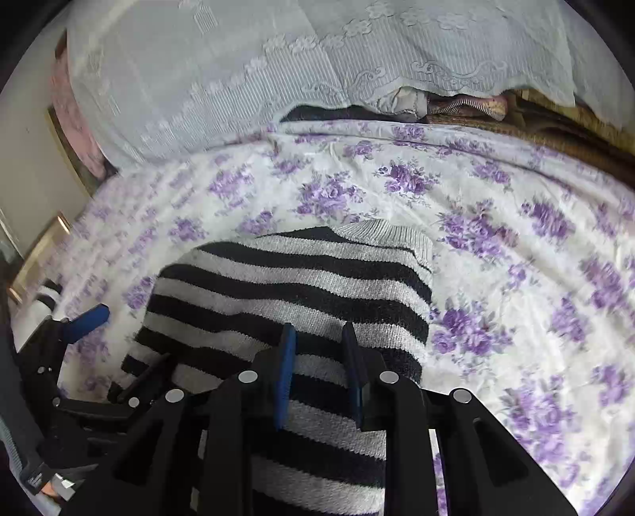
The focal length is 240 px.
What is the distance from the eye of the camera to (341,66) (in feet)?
1.103

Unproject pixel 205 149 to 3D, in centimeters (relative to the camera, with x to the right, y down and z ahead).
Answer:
(-30.8, -32.3, 54.6)

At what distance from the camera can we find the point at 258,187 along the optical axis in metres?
0.301

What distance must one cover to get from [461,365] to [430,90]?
1.390 ft

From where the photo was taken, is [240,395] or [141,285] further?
[141,285]

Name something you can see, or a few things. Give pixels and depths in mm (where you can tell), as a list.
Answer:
- purple-flowered bedsheet (516,254): 154 mm
- black-and-grey striped knit sweater (302,285): 145 mm
- white lace cover (238,59)

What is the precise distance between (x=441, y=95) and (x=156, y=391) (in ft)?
1.704

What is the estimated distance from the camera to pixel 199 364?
12.2cm

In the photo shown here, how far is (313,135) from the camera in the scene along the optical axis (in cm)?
33.3

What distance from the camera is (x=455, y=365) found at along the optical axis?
0.124 metres

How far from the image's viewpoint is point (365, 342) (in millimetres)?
116

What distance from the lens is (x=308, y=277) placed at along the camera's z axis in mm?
148

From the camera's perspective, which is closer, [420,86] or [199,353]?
[199,353]

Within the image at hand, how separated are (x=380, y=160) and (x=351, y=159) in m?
0.037

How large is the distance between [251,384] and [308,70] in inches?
20.21

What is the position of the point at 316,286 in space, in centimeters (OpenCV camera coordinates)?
(-0.2, 1.0, 14.3)

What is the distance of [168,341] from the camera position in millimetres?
136

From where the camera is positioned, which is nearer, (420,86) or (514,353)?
(514,353)
